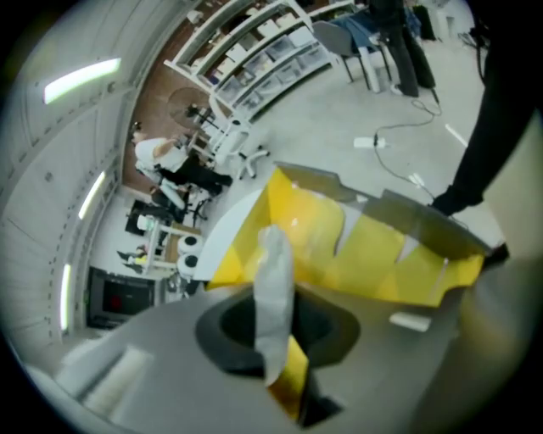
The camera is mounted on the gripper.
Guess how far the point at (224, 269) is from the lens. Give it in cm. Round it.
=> 16 cm
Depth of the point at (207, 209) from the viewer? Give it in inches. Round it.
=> 82 in
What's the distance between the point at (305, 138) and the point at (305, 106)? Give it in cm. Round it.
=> 69 cm
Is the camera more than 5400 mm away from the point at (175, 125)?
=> no
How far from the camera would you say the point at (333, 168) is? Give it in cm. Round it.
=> 87 cm
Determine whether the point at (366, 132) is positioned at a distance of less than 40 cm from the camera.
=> no
